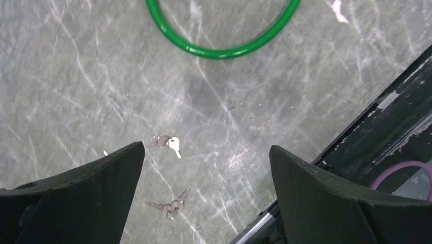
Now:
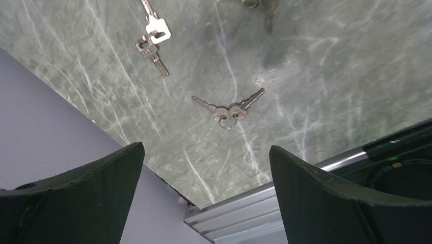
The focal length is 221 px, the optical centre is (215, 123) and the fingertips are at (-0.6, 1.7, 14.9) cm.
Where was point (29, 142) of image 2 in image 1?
out of view
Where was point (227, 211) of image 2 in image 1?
out of view
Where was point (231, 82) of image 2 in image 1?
[167, 188]
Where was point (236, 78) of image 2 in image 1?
[170, 184]
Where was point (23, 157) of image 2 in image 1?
out of view
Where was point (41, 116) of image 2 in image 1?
out of view
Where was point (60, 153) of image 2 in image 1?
out of view
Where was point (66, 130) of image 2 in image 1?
out of view
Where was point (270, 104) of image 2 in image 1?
[196, 196]
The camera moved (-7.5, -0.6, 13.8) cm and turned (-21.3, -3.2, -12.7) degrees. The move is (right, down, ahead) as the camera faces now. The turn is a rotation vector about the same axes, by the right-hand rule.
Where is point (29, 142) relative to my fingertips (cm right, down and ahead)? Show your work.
Same point in image 1: out of view, so can't triangulate
Estimated depth ≈ 23.8 cm
Right of the camera ≈ -20.4 cm
Down from the camera ≈ 2.1 cm
Offset = (right, down, depth) − fingertips = (-20.4, 2.1, 23.8) − (-0.6, 1.7, 14.9) = (-19.8, 0.4, 8.9) cm
Would closing now pinch that exact spot? no
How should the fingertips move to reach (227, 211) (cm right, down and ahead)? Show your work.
Same point in image 1: out of view, so can't triangulate
Estimated depth ≈ 33.0 cm
Right of the camera ≈ 1.8 cm
Down from the camera ≈ 13.3 cm
Offset = (right, down, depth) − fingertips = (1.8, 13.3, 33.0) − (-0.6, 1.7, 14.9) = (2.4, 11.6, 18.1) cm
Would closing now pinch that exact spot? no
